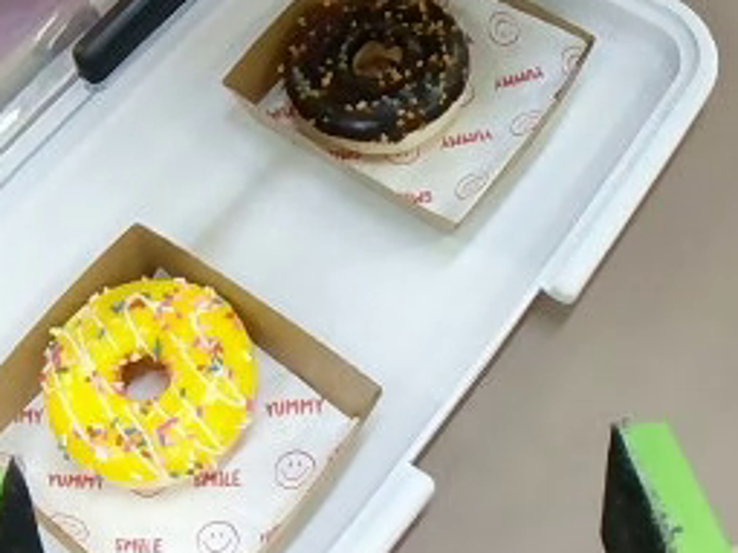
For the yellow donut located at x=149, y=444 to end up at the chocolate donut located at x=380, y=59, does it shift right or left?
Right.
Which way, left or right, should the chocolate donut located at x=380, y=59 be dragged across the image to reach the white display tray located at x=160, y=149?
Left.
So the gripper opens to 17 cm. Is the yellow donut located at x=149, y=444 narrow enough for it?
Yep.
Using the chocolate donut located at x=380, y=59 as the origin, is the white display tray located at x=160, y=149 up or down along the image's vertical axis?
Down.
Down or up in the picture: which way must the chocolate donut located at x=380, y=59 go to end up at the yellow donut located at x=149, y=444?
Down.
